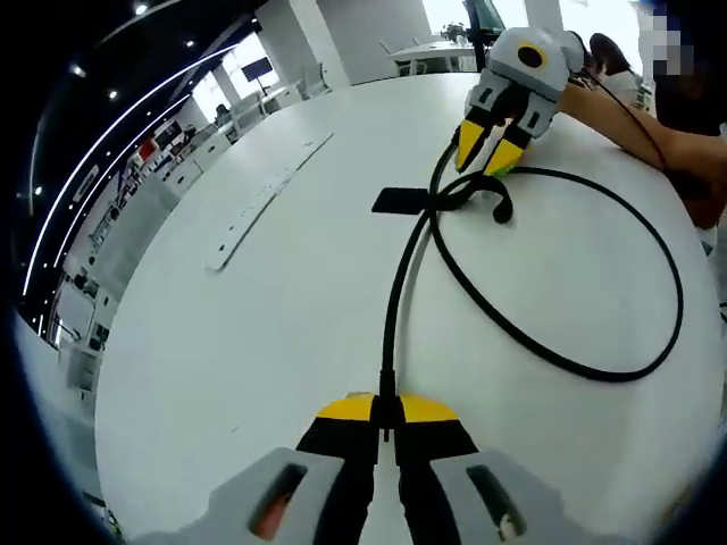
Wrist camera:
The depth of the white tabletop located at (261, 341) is 16.9 cm.
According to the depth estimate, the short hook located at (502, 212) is 16.0 cm from the camera.
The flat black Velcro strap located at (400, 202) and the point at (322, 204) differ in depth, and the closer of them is the flat black Velcro strap located at (400, 202).
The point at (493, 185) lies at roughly 16.1 cm from the camera.
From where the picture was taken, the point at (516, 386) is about 10.7 cm away.
